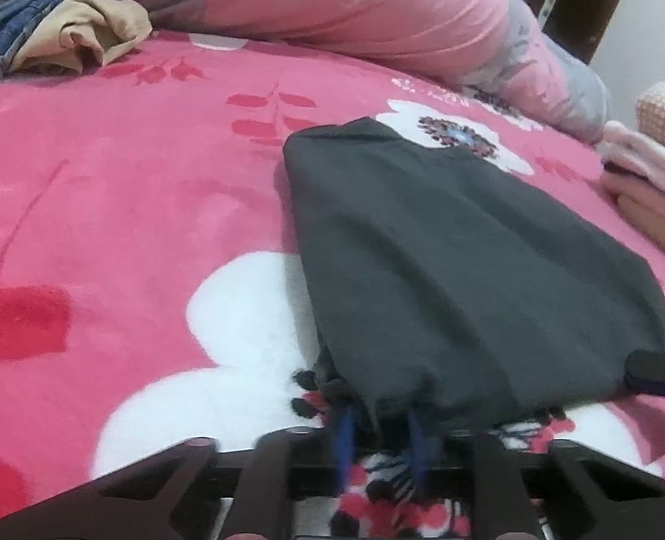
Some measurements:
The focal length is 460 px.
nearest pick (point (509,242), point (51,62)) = point (509,242)
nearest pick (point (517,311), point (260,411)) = point (260,411)
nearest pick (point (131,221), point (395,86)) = point (131,221)
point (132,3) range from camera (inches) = 19.1
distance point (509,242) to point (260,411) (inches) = 7.8
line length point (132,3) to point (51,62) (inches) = 6.6
